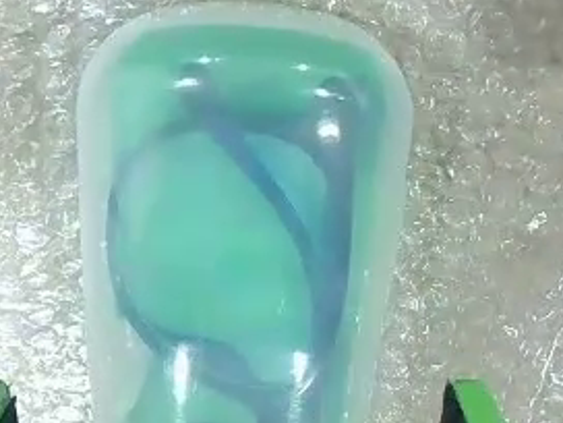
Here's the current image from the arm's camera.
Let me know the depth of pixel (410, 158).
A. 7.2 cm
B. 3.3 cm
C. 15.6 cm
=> C
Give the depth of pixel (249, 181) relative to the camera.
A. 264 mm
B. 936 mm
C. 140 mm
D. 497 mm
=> C
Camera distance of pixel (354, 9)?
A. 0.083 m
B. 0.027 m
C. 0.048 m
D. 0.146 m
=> D
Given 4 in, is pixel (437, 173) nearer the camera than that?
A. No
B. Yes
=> A
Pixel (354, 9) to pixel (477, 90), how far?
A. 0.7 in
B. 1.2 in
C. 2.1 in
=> B
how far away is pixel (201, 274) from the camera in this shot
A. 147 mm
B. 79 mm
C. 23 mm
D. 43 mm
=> A
